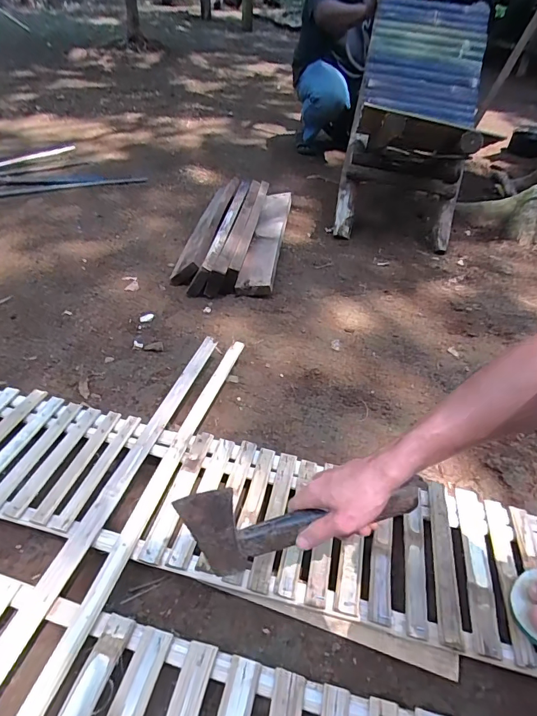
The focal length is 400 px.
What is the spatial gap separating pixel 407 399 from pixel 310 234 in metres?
0.814

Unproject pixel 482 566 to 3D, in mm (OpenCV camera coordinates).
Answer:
(287, 279, 540)

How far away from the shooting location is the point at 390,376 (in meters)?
0.882

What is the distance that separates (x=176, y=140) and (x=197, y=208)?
3.143 feet

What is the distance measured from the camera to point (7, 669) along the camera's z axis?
0.446 m

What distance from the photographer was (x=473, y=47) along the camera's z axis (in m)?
1.311

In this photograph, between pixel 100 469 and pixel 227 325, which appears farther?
pixel 227 325

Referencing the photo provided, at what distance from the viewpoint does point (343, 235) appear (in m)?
1.444

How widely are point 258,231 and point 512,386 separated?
3.530 ft

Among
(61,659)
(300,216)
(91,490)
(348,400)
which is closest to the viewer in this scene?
(61,659)

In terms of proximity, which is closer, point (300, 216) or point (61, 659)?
point (61, 659)

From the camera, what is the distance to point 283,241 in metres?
1.370

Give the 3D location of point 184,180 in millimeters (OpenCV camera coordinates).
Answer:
(-381, -802, 1820)

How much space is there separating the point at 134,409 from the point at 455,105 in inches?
56.12

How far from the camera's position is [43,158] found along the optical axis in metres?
1.866

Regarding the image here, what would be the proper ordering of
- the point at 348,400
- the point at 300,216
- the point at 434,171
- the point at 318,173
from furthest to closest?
the point at 318,173
the point at 300,216
the point at 434,171
the point at 348,400

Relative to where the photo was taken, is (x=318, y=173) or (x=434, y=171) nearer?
(x=434, y=171)

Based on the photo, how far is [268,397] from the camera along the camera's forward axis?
32.68 inches

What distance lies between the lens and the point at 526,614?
48.8cm

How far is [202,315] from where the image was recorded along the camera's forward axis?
104.9cm

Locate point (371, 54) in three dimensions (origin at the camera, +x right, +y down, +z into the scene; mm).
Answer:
(344, -1017, 1347)

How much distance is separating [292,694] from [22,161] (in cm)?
215.1

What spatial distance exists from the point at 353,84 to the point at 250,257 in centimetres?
136.7
